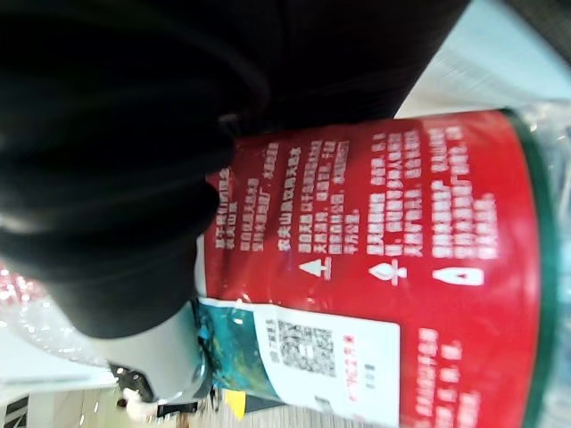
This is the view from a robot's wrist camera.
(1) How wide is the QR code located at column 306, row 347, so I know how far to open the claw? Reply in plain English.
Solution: From the image, the width of the QR code located at column 306, row 347 is estimated at 0.5 inches.
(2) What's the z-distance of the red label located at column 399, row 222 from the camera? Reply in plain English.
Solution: Relative to the camera, the red label located at column 399, row 222 sits at a depth of 2.2 inches.
